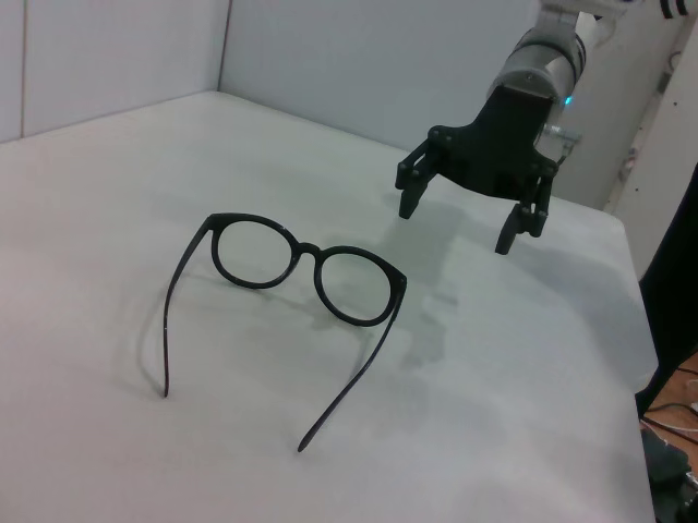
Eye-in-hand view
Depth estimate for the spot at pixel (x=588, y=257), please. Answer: Somewhere near 700 mm.
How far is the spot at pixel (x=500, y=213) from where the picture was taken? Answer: Roughly 765 mm from the viewpoint.
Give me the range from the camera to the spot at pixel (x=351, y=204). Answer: Estimated at 684 mm.
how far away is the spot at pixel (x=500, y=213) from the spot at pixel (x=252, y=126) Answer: Roughly 328 mm in a straight line.
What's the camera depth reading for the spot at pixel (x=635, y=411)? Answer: 452 mm.
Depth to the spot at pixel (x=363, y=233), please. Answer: That's 620 mm.
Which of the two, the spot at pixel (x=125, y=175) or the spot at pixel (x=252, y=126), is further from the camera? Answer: Looks like the spot at pixel (x=252, y=126).
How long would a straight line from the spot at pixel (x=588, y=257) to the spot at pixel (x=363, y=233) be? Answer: Somewhere around 252 mm.
